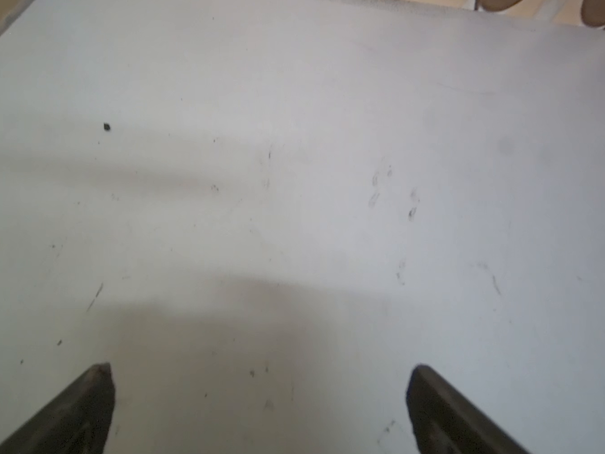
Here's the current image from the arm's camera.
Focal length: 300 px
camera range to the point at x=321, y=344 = 0.15 metres
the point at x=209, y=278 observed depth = 0.15 metres
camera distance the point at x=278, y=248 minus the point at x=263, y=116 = -0.05 metres
